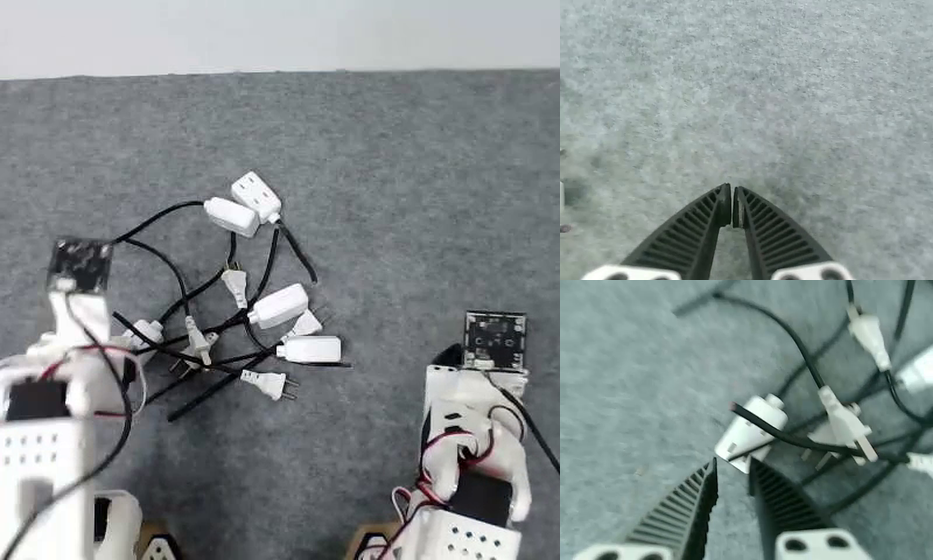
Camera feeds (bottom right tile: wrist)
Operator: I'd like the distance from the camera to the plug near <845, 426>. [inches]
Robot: 6.4 in.
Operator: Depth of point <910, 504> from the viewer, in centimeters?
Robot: 18.1 cm.
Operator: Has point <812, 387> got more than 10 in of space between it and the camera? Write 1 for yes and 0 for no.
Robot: 0
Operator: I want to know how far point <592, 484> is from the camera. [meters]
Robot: 0.196 m.
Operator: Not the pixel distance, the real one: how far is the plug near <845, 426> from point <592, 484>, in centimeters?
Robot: 18.3 cm.
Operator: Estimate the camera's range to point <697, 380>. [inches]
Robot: 8.0 in.
